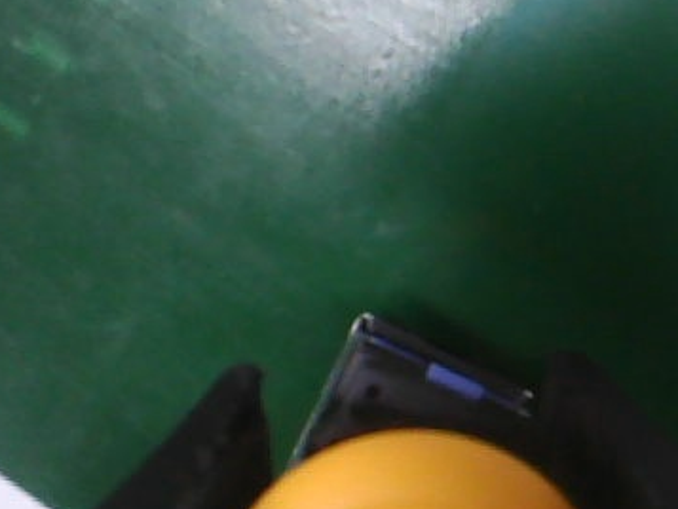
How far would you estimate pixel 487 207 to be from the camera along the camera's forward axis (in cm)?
16.1

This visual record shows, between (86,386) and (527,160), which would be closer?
(527,160)

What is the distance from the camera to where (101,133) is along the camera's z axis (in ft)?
0.566

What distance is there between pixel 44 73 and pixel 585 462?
12.3 centimetres

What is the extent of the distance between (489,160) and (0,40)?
9.1cm

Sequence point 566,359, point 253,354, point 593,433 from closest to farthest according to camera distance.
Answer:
point 593,433
point 566,359
point 253,354

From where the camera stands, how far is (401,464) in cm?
9.2

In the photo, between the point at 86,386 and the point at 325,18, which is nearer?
the point at 325,18

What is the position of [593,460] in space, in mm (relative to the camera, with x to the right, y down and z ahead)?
(25, 20, 92)

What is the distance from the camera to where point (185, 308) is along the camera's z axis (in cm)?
17.5

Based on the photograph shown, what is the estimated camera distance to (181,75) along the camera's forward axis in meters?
0.168

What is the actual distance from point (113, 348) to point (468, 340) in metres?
0.066

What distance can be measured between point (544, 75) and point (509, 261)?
3.3 cm

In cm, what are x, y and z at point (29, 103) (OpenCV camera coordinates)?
(-5.6, -2.8, 17.4)

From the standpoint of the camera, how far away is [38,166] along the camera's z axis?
0.176 meters

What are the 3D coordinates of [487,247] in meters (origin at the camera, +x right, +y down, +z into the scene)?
(0.026, -0.001, 0.162)

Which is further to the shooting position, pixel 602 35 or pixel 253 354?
pixel 253 354

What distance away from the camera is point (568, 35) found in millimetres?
153

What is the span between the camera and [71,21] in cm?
17.0

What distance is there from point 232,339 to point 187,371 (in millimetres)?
11

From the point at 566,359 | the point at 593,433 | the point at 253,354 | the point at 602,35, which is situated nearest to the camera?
the point at 593,433

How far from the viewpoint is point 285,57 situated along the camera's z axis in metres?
0.164
